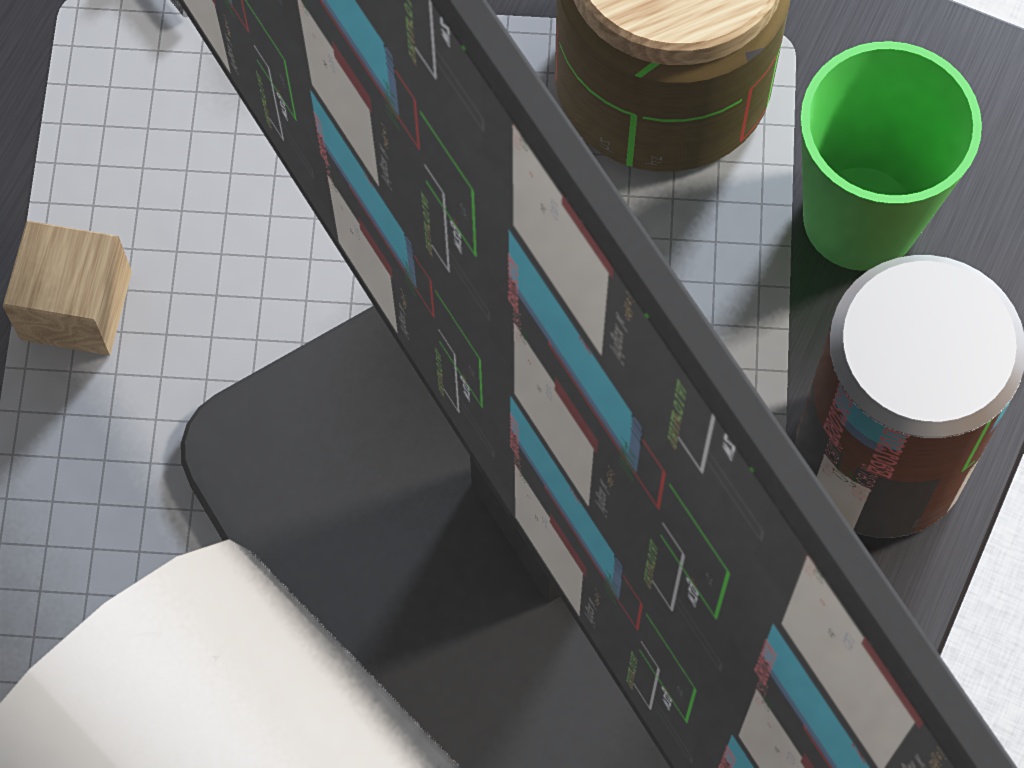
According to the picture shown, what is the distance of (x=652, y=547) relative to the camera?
2.085ft

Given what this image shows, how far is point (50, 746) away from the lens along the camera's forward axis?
0.53 m

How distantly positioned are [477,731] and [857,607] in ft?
1.35

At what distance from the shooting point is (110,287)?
36.57 inches

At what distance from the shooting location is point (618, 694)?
890mm

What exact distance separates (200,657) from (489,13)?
0.15 m

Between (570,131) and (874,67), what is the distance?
0.41 m

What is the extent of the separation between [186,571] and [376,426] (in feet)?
1.24

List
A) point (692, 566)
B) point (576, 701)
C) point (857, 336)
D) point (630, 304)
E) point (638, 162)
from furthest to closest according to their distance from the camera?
point (638, 162) → point (576, 701) → point (857, 336) → point (692, 566) → point (630, 304)

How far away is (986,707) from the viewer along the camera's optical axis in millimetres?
1685

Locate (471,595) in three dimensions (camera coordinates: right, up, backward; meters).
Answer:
(-0.015, -0.078, -0.903)

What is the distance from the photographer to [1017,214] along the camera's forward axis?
969 mm

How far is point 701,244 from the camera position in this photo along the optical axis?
96.4 cm

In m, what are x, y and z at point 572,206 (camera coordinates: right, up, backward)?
(0.013, 0.038, -0.529)

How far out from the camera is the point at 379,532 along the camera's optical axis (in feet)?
2.99

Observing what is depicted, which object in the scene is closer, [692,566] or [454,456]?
[692,566]

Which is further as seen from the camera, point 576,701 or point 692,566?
point 576,701
